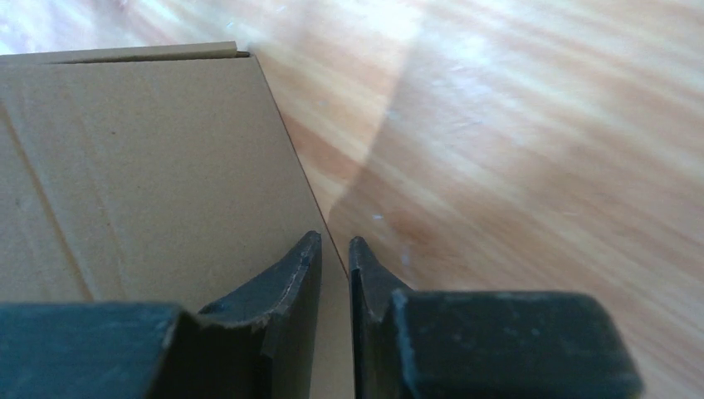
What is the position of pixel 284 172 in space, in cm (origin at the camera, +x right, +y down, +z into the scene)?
(-2.8, -1.1, 15.5)

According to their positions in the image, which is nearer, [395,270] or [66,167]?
[66,167]

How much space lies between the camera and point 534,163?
0.328 ft

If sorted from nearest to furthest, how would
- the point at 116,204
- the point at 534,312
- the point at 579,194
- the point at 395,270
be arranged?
1. the point at 534,312
2. the point at 579,194
3. the point at 116,204
4. the point at 395,270

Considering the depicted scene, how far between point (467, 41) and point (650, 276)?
0.08 metres

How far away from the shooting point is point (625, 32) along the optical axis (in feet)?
0.26

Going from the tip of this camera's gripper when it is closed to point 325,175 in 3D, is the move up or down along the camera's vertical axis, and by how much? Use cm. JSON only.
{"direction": "up", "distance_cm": 2.7}

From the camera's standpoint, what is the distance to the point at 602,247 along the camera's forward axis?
9.5 centimetres

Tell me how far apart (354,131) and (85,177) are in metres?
0.09

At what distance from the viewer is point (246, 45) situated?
159mm

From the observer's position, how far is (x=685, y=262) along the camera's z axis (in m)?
0.09

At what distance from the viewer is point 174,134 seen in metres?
0.13

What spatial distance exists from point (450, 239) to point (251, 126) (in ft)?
0.30

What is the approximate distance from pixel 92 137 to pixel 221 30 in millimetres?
82

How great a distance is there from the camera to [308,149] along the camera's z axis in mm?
154

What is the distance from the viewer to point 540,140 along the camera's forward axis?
9.7 centimetres

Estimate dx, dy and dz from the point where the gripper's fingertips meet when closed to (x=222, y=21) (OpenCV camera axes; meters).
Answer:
(-0.052, -0.099, 0.014)

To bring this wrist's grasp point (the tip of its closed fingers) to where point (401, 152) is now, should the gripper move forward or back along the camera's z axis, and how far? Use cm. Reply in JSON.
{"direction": "back", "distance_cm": 2.4}

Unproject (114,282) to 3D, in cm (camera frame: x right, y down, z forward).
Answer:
(-7.3, 2.6, 11.0)

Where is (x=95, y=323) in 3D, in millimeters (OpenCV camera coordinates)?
(-23, 11, 32)

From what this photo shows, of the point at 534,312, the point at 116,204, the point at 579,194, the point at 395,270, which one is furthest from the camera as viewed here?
the point at 395,270

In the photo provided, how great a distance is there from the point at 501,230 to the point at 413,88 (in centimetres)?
5.3

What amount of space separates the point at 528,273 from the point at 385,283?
51mm

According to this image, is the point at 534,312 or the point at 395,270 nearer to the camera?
the point at 534,312

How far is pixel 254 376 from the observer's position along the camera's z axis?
5.7 cm

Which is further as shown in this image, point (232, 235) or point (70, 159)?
point (232, 235)

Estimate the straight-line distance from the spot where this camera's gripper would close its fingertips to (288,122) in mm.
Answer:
55
